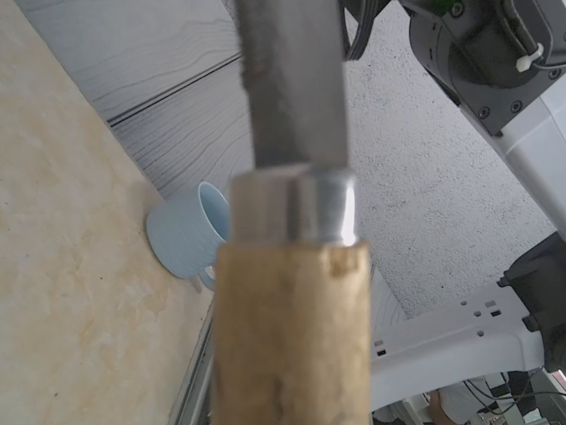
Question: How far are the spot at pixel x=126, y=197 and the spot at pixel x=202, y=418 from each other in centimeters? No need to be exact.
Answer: around 27 centimetres

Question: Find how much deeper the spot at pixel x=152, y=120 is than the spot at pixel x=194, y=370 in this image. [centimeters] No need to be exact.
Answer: around 12 centimetres

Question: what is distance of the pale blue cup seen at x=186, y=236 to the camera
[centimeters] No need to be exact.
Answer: around 49 centimetres

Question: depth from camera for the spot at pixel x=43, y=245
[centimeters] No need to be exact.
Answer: around 36 centimetres

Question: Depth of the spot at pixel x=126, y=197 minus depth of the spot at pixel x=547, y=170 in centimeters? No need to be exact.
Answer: around 25 centimetres

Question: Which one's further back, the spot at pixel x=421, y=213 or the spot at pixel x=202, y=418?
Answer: the spot at pixel x=421, y=213

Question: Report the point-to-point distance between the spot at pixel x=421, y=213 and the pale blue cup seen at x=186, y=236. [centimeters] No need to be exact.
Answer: around 38 centimetres

